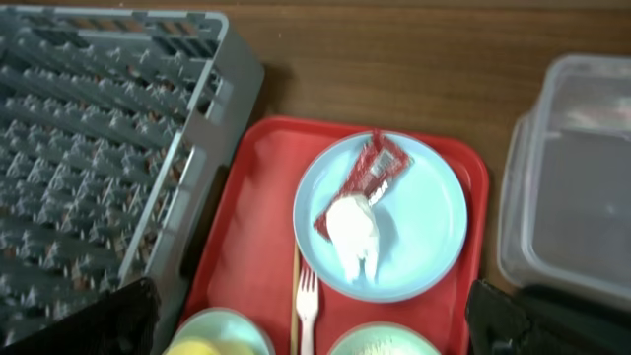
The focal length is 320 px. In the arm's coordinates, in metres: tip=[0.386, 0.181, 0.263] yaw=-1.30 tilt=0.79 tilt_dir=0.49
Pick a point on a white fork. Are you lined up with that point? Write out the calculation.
White fork: at (308, 300)
Where the gripper would land, going straight down: (366, 291)
Gap right in the image: about -0.063 m
Gap up in the image: about -0.010 m
Image right, in the arm's axes = (cos(yaw), sin(yaw)) = (cos(-1.30), sin(-1.30)) = (0.267, -0.964)
Image up, in the arm's axes = (-sin(yaw), cos(yaw)) = (0.964, 0.267)
Move = gap right * image right + gap up * image up = -0.063 * (0.267, -0.964) + (-0.010) * (0.964, 0.267) = (-0.026, 0.058) m
Goal = tip + move = (0.386, 0.181) + (-0.026, 0.058) = (0.360, 0.239) m
Distance to move = sqrt((-0.026)^2 + 0.058^2) = 0.064 m
Lined up (within 0.02 m)? 0.064 >= 0.02, so no
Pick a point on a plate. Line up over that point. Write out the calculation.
Plate: at (419, 211)
Where the gripper would land, going straight down: (366, 291)
Gap right in the image: about 0.061 m
Gap up in the image: about 0.083 m
Image right, in the arm's axes = (cos(yaw), sin(yaw)) = (cos(-1.30), sin(-1.30)) = (0.267, -0.964)
Image up, in the arm's axes = (-sin(yaw), cos(yaw)) = (0.964, 0.267)
Move = gap right * image right + gap up * image up = 0.061 * (0.267, -0.964) + 0.083 * (0.964, 0.267) = (0.096, -0.037) m
Goal = tip + move = (0.386, 0.181) + (0.096, -0.037) = (0.482, 0.144) m
Distance to move = sqrt(0.096^2 + (-0.037)^2) = 0.103 m
Lined up before moving (within 0.02 m)? 0.103 >= 0.02, so no
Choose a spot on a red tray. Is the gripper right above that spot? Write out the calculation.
Red tray: at (242, 282)
Where the gripper would land, going straight down: (366, 291)
Gap right in the image: about -0.147 m
Gap up in the image: about 0.009 m
Image right, in the arm's axes = (cos(yaw), sin(yaw)) = (cos(-1.30), sin(-1.30)) = (0.267, -0.964)
Image up, in the arm's axes = (-sin(yaw), cos(yaw)) = (0.964, 0.267)
Move = gap right * image right + gap up * image up = -0.147 * (0.267, -0.964) + 0.009 * (0.964, 0.267) = (-0.031, 0.144) m
Goal = tip + move = (0.386, 0.181) + (-0.031, 0.144) = (0.355, 0.325) m
Distance to move = sqrt((-0.031)^2 + 0.144^2) = 0.147 m
Lined up (within 0.02 m)? 0.147 >= 0.02, so no
